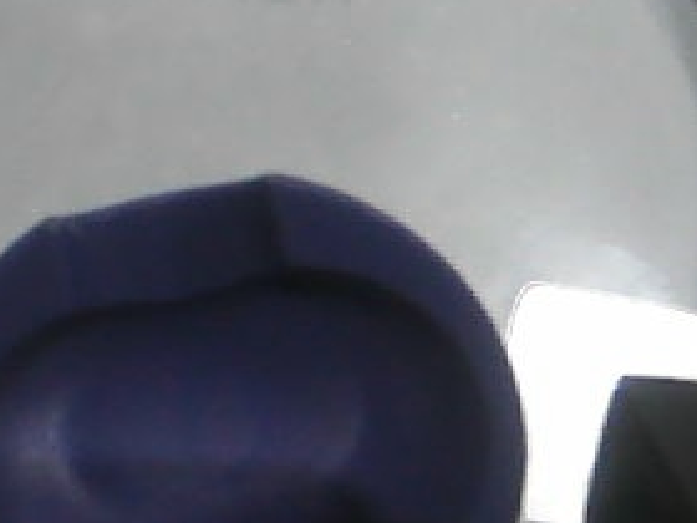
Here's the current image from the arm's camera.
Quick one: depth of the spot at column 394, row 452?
130mm
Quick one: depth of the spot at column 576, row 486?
195mm
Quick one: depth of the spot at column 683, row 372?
192mm
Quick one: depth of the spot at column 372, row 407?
129mm
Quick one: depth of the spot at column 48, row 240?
118mm
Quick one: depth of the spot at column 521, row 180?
181mm
